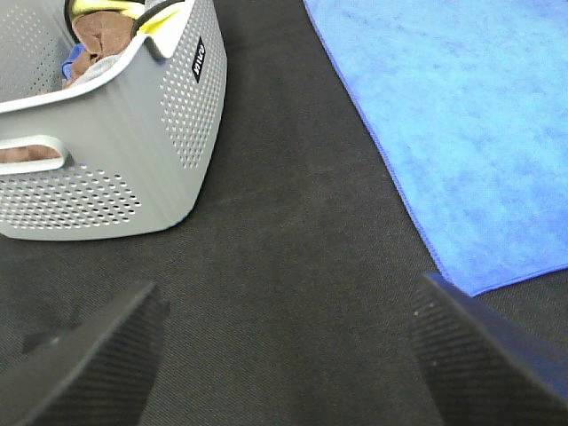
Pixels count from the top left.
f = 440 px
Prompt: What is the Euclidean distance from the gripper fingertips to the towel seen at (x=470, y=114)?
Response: 44.6 centimetres

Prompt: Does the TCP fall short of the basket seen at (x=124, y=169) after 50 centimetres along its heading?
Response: Nope

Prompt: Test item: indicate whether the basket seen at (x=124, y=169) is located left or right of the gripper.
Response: Left

